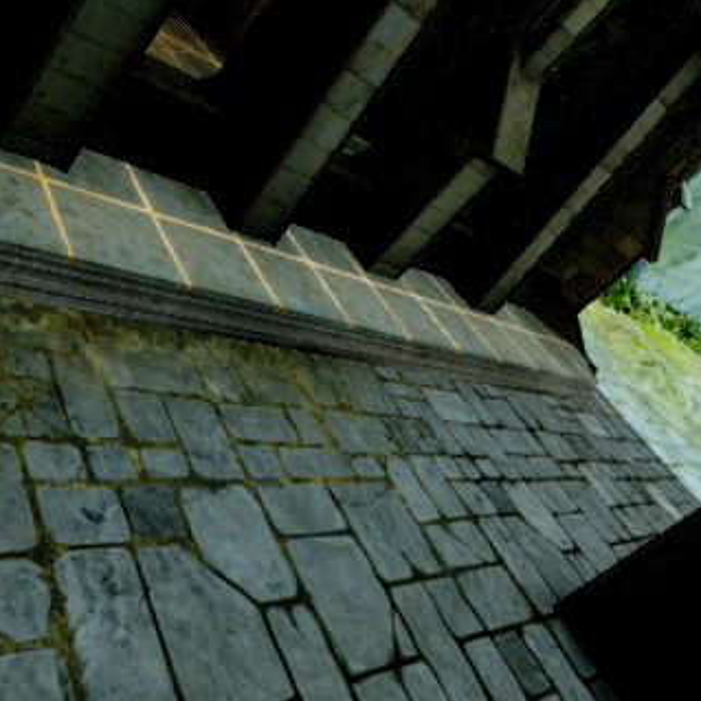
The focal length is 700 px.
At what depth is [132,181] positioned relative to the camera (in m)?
6.16

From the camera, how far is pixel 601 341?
17973mm

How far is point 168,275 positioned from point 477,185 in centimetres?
466

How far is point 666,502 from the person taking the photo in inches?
459

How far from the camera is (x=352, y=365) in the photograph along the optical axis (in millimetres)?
7433

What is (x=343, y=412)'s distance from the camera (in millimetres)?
6594

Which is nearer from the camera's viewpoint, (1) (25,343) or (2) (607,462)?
(1) (25,343)

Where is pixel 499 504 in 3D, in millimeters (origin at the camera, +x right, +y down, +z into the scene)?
(1339, 1419, 7559)

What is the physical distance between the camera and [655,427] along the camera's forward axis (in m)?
15.0

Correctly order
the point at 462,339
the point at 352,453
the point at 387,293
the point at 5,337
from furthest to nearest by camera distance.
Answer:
the point at 462,339 > the point at 387,293 > the point at 352,453 > the point at 5,337

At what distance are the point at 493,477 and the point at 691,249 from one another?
16946 millimetres

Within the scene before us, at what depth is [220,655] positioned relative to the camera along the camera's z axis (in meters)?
3.82

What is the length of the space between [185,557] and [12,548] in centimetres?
105

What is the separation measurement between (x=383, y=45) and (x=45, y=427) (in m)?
4.66

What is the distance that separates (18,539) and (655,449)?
40.1 feet

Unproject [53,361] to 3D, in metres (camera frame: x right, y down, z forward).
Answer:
(-1.90, 0.08, 4.28)

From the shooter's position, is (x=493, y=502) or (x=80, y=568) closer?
(x=80, y=568)

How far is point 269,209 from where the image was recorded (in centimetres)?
706

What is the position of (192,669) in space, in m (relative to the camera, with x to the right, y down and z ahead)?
(-0.81, 1.54, 3.63)

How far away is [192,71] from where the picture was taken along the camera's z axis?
8.00m

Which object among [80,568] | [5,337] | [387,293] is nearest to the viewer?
[80,568]

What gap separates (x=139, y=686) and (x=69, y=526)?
0.81 meters

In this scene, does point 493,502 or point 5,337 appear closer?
point 5,337
